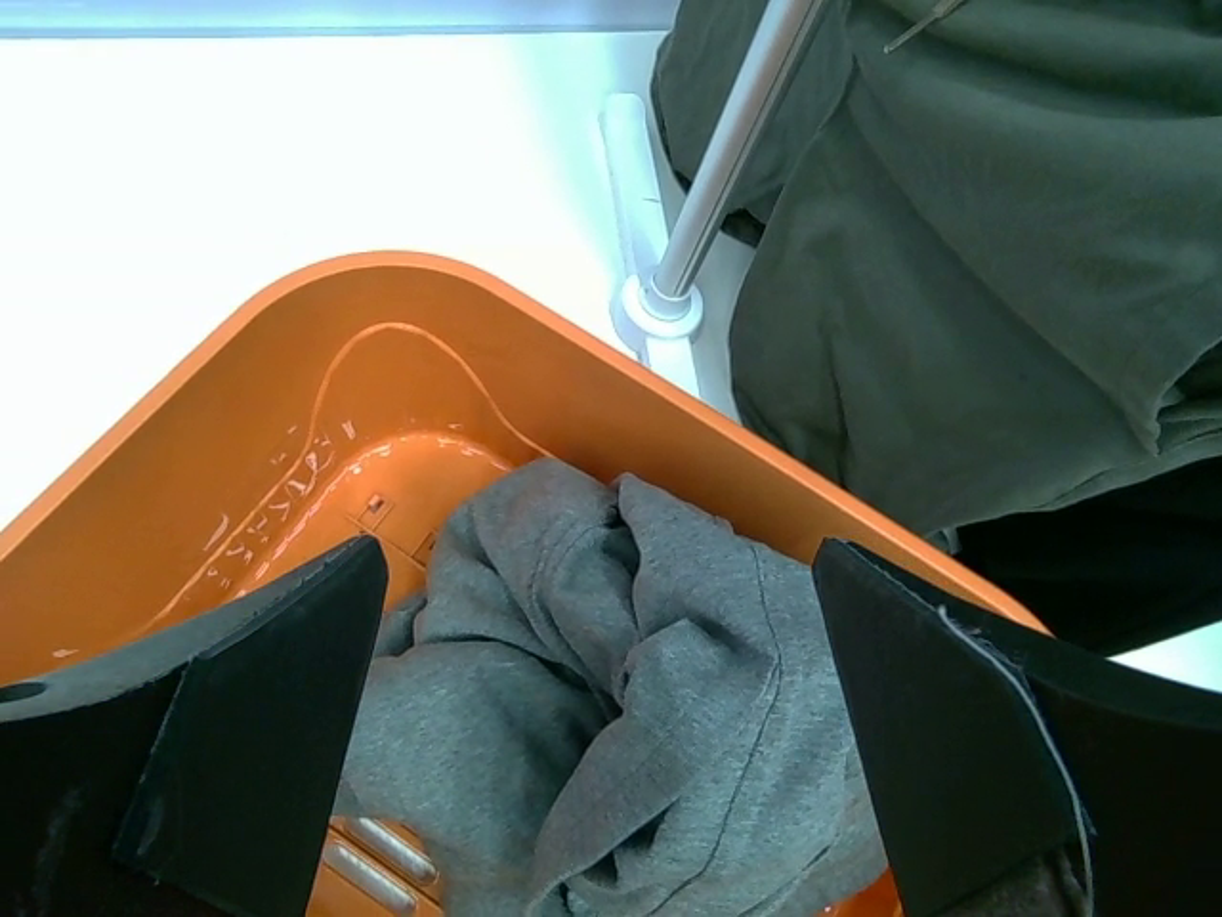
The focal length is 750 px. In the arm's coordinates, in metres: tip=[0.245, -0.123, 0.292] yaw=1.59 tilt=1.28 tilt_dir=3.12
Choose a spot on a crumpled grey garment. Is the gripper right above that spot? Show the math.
Crumpled grey garment: at (631, 669)
Spot straight below the gripper: (548, 682)
Error right in the image ≈ 0.022 m
Error up in the image ≈ -0.006 m
Image right, in the arm's axes = (cos(yaw), sin(yaw)) = (cos(1.59), sin(1.59)) = (-0.019, 1.000)
Image up, in the arm's axes = (-sin(yaw), cos(yaw)) = (-1.000, -0.019)
Move = error right · image right + error up · image up = 0.022 · (-0.019, 1.000) + (-0.006) · (-1.000, -0.019) = (0.006, 0.022) m
New position = tip + move = (0.245, -0.123) + (0.006, 0.022) = (0.251, -0.101) m
Distance to move = √(0.006² + 0.022²) = 0.023 m
Lined up (within 0.02 m)? 0.023 ≥ 0.02, so no
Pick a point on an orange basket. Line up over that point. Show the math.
Orange basket: at (478, 325)
Spot straight below the gripper: (548, 682)
Error right in the image ≈ -0.039 m
Error up in the image ≈ 0.143 m
Image right, in the arm's axes = (cos(yaw), sin(yaw)) = (cos(1.59), sin(1.59)) = (-0.019, 1.000)
Image up, in the arm's axes = (-sin(yaw), cos(yaw)) = (-1.000, -0.019)
Move = error right · image right + error up · image up = -0.039 · (-0.019, 1.000) + 0.143 · (-1.000, -0.019) = (-0.142, -0.042) m
New position = tip + move = (0.245, -0.123) + (-0.142, -0.042) = (0.103, -0.165) m
Distance to move = √((-0.142)² + (-0.042)²) = 0.148 m
Lined up before moving (within 0.02 m)? 0.148 ≥ 0.02, so no
